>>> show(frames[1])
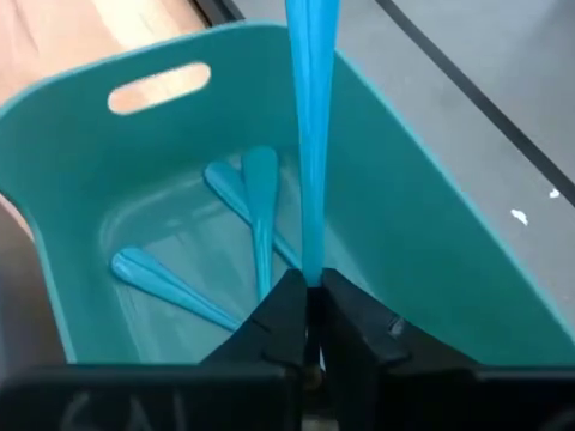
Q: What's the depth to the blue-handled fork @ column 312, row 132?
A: 0.083 m
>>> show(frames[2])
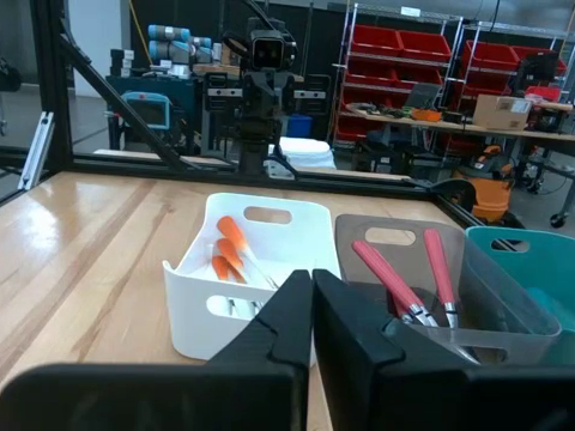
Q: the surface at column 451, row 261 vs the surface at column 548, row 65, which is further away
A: The surface at column 548, row 65
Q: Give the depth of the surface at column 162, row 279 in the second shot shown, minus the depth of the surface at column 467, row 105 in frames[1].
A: -0.766 m
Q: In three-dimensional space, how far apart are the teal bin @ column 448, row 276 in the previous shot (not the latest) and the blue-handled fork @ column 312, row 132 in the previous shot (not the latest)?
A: 0.101 m
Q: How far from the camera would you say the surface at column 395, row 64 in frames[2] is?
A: 3.852 m
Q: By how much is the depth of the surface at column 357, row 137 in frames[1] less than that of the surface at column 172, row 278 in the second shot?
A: 0.106 m
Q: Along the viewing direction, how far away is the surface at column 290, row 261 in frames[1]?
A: 0.197 m
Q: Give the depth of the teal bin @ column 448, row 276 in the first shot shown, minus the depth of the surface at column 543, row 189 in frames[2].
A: -3.781 m
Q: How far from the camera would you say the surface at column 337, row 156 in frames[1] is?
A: 0.188 m
